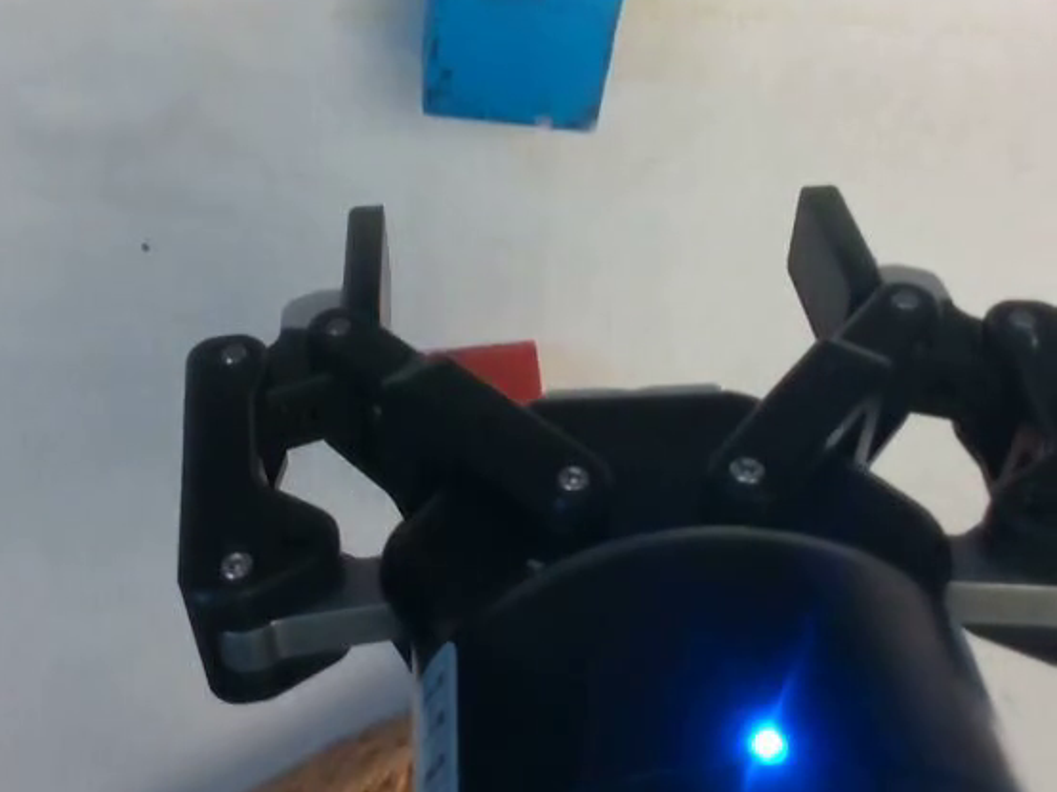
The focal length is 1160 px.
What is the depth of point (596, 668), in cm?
10.9
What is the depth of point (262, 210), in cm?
39.7
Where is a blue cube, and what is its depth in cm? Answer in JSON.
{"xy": [523, 16], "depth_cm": 30.7}
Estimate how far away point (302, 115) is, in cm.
37.8
